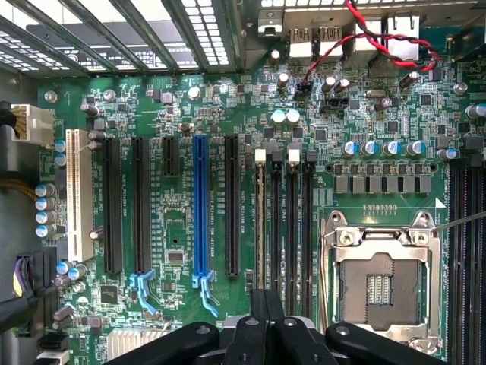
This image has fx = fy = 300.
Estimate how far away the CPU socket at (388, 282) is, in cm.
19.3
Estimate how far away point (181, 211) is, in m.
0.202
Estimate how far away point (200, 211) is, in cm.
19.6
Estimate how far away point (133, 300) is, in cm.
20.5
